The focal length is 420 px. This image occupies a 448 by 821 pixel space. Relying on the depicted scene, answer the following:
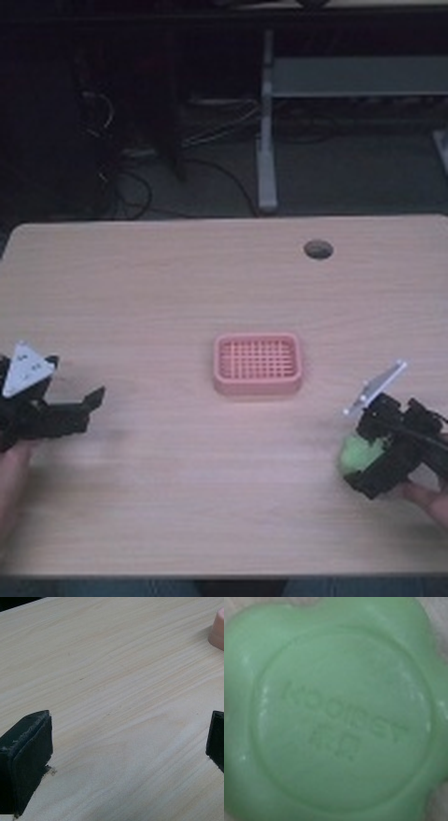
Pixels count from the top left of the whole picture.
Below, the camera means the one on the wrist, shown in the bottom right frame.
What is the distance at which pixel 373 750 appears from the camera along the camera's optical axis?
9.1cm

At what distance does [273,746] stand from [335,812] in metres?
0.019

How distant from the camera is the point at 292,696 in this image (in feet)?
0.291

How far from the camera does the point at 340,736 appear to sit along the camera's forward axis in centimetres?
9.0

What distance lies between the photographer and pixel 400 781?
3.64 inches

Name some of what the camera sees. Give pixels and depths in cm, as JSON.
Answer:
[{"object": "green flower-shaped soap", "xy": [344, 719], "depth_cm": 9.0}]

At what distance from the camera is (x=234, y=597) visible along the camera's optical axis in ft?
0.394

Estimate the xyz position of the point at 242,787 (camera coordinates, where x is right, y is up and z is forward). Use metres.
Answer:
(-0.020, -0.017, 0.090)

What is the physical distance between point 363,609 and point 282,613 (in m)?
0.018

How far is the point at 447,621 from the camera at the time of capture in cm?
12.8

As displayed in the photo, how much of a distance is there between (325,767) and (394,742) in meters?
0.016

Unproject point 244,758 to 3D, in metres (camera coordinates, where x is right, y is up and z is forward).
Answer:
(-0.020, -0.010, 0.089)

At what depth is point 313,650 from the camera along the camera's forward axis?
0.293 feet

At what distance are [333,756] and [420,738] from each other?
0.019 metres

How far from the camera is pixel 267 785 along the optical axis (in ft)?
0.294
